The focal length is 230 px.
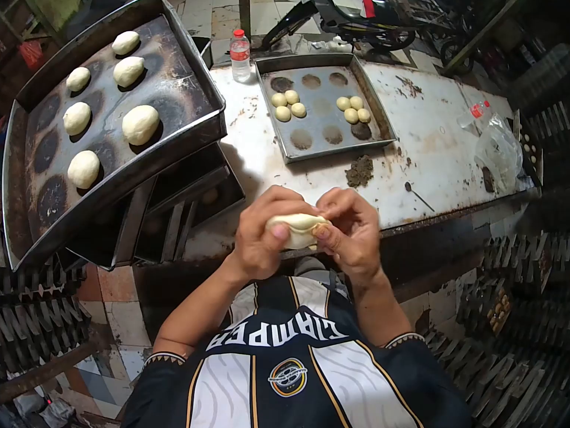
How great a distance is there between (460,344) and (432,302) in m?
0.62

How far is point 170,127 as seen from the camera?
0.856 ft

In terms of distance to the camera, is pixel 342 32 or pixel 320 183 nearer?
pixel 320 183

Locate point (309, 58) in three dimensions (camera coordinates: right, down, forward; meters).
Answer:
(0.101, -0.612, 0.746)

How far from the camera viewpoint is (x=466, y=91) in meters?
0.94

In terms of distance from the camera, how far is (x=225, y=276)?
1.012 feet

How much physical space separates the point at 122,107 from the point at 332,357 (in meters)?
0.47

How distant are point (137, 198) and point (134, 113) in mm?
117

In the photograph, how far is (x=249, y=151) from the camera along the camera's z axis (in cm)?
69.6

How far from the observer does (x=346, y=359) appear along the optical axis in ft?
0.79

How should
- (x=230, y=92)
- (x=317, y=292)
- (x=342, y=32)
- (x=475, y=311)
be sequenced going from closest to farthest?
1. (x=317, y=292)
2. (x=230, y=92)
3. (x=475, y=311)
4. (x=342, y=32)

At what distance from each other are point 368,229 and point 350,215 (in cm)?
3.2

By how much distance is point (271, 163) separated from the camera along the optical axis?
70.9 centimetres

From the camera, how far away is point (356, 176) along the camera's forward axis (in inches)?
28.37

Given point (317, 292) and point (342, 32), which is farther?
point (342, 32)

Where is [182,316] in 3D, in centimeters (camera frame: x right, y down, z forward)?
(-16.9, 17.0, 32.5)

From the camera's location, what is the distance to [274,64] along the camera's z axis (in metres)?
0.71

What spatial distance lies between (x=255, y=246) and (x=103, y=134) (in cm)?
28.8

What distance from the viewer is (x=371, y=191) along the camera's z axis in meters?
0.74

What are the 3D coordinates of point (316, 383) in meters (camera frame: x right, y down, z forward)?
(0.036, 0.186, 0.199)

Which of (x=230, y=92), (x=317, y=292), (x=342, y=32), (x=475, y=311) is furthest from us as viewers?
(x=342, y=32)

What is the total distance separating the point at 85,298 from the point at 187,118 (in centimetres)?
230.9

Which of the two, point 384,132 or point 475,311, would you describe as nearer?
point 384,132
